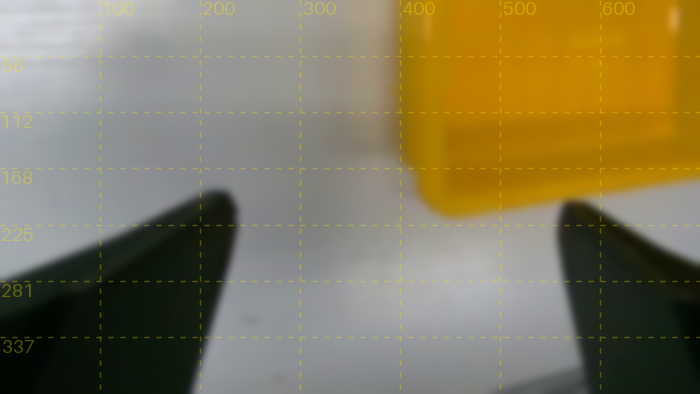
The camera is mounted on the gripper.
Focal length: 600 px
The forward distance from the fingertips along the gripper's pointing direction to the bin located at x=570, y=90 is 19.9 cm.
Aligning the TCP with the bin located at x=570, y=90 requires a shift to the right.
